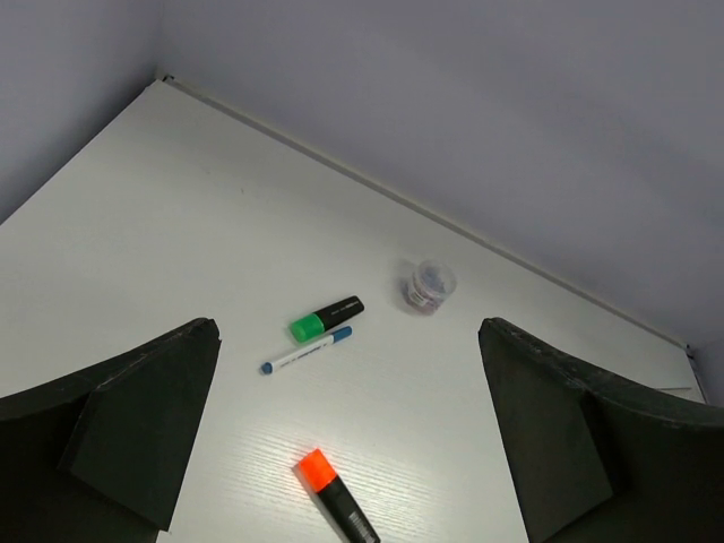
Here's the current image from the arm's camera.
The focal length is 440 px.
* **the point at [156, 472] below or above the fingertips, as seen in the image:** below
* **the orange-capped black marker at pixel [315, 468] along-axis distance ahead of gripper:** 4 cm
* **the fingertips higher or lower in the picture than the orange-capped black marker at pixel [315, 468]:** higher
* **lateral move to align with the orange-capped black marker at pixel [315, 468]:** 4 cm to the left
